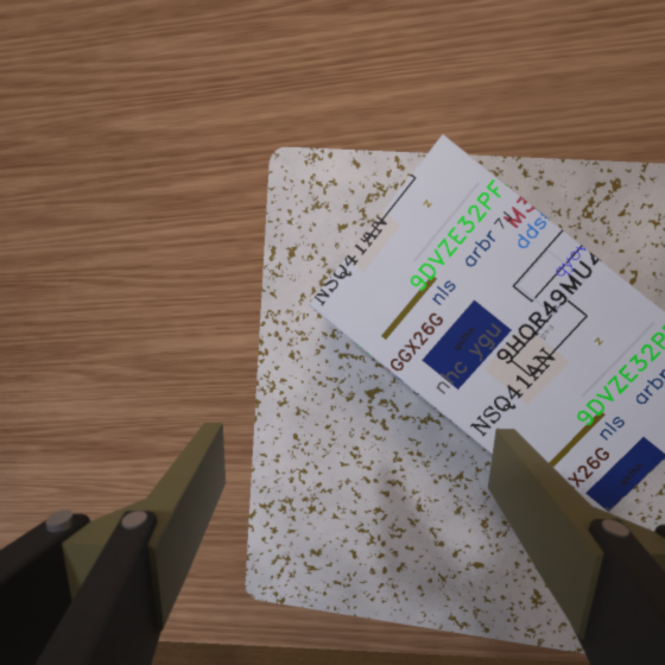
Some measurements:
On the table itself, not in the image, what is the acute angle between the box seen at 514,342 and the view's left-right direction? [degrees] 39°
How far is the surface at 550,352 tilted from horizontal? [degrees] 0°
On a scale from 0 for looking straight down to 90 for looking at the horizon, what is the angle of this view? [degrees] 9°
